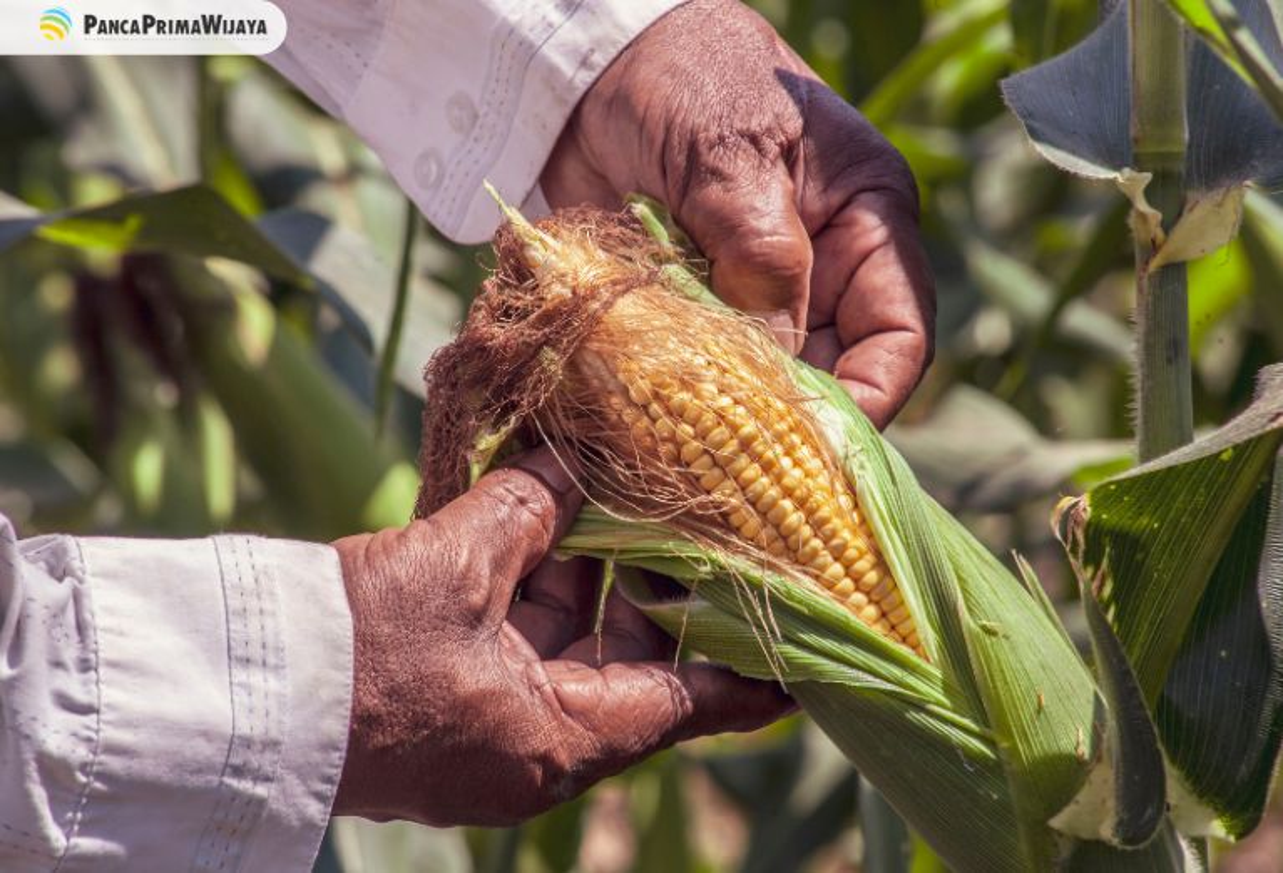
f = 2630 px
depth at pixel [601, 288] (centimetres) = 87.0
farther from lens, pixel [619, 719] or pixel [286, 440] = pixel [286, 440]
the corn cob near [664, 407] camera depth (centimetres) = 86.3
the shirt cuff near [214, 704] camera distance (centimetres) = 78.3
